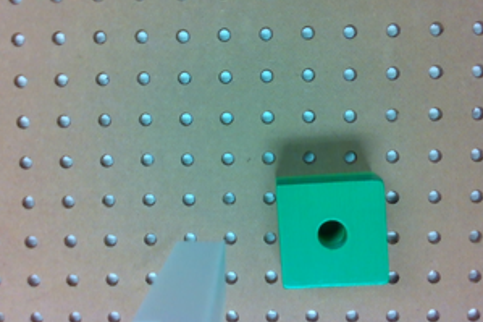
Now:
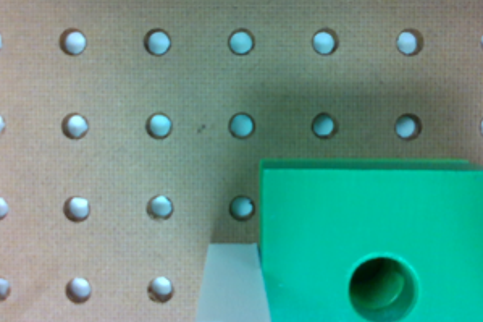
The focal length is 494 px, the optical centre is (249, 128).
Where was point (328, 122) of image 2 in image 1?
[311, 155]
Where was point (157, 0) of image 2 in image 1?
[226, 98]
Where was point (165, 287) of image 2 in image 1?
[232, 237]
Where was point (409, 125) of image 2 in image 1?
[352, 155]
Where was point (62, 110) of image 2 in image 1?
[180, 152]
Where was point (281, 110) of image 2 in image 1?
[288, 150]
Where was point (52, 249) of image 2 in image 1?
[177, 219]
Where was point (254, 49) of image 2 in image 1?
[274, 120]
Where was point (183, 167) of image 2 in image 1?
[240, 178]
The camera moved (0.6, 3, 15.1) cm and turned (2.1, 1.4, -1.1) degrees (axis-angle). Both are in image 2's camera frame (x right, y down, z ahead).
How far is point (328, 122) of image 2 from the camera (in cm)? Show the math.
In image 1: (311, 155)
Lens distortion: small
Corrected for the turn = (311, 155) rotated by (-2.1, -1.4, 1.1) degrees = (298, 174)
Disparity in y = 174 - 122 = 52 px
Pixels from centre = 174 - 128 = 46 px
Depth = (focal length * move down - pixels from centre * move ahead) / disparity = (494 * 3 - 46 * 15.1) / 52 = (1482 - 694.6) / 52 = 787.4 / 52 = 15.1 cm
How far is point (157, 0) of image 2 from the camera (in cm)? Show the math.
In image 1: (226, 98)
Lens distortion: small
Corrected for the turn = (226, 98) rotated by (-2.1, -1.4, 1.1) degrees = (214, 116)
Disparity in y = 116 - 0 = 116 px
Pixels from centre = 116 - 128 = -12 px
Depth = (focal length * move down - pixels from centre * move ahead) / disparity = (494 * 3 - (-12) * 15.1) / 116 = (1482 - (-181.2)) / 116 = 1663.2 / 116 = 14.3 cm
